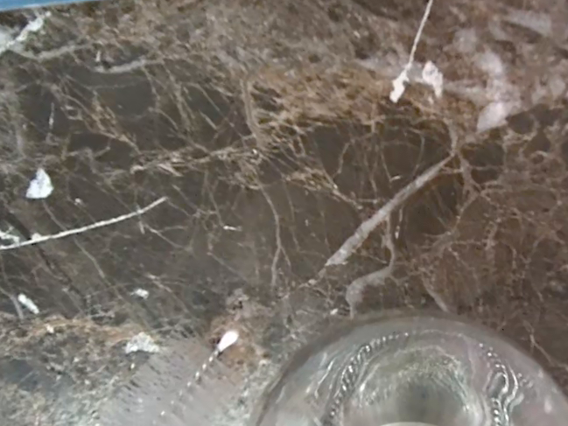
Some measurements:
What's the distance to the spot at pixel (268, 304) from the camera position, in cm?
17.3 centimeters

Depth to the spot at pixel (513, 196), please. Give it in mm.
154 millimeters

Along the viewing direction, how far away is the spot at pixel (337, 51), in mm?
162 millimeters

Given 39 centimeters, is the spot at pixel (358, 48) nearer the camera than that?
yes

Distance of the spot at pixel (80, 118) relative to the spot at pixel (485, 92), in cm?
11.2 centimeters

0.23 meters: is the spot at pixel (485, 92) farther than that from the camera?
no

